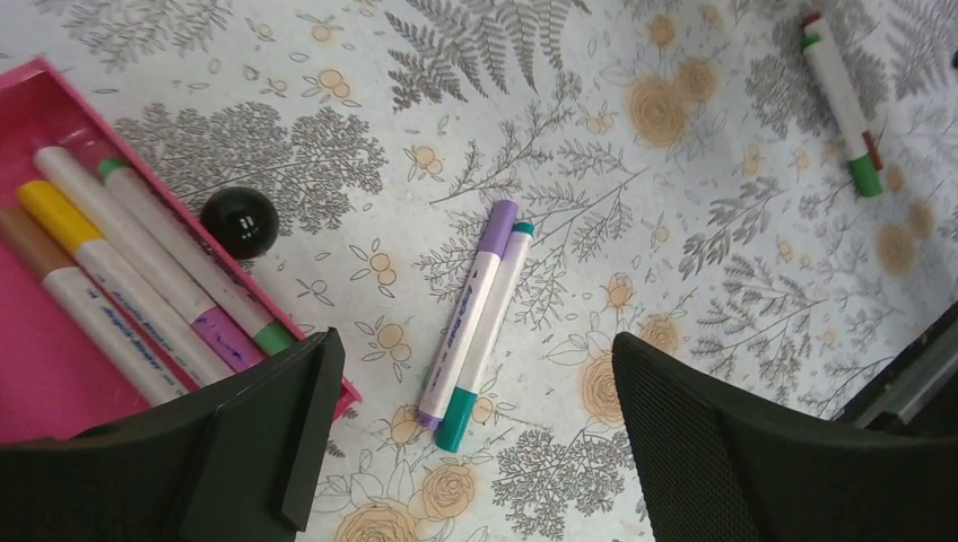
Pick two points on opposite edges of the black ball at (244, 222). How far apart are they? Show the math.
Actual size ≈ 2.9 cm
Opposite edges: (215, 193), (269, 246)
Apparent size = √((269 − 215)² + (246 − 193)²) = 76 px
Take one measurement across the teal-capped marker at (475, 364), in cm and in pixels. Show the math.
Actual size ≈ 12.2 cm
Opposite edges: (445, 448), (528, 222)
Apparent size = √((528 − 445)² + (448 − 222)²) = 241 px
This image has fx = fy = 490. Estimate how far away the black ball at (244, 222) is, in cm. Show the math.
Distance = focal length × actual size / apparent size = 490 × 2.9 / 76 = 18.7 cm
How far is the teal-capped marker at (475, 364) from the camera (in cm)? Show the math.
Distance = focal length × actual size / apparent size = 490 × 12.2 / 241 = 24.8 cm
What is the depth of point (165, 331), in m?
0.192
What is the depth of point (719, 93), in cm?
32.1
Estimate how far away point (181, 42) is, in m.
0.224
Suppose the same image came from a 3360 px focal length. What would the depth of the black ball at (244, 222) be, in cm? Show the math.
Distance = focal length × actual size / apparent size = 3360 × 2.9 / 76 = 128.2 cm
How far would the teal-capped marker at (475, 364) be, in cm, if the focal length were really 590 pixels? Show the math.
Distance = focal length × actual size / apparent size = 590 × 12.2 / 241 = 29.9 cm
